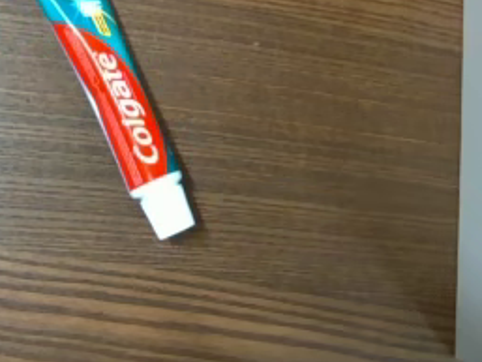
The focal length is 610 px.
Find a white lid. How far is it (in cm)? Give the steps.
Pixel: (162, 201)
Edges: (157, 186), (177, 232)
Span in the image = √((177 - 157)² + (232 - 186)²) = 50 px
True span ≈ 2.0 cm
Distance from the camera = focal length × true span / span in the image = 610 × 2.0 / 50 = 24.4 cm
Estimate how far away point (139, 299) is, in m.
0.25
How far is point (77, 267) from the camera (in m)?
0.25
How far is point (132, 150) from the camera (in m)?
0.23
